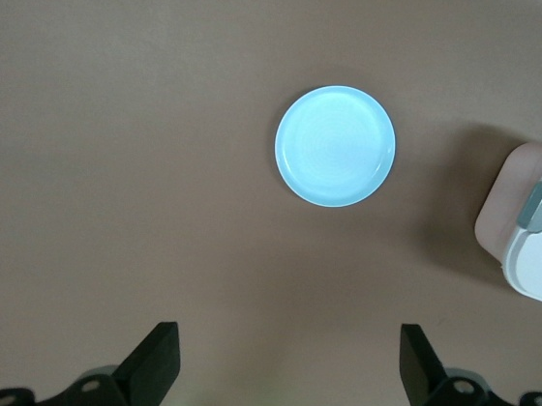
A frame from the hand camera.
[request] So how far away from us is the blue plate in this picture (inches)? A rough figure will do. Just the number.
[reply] 23
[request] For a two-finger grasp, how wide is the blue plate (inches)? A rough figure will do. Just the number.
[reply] 7
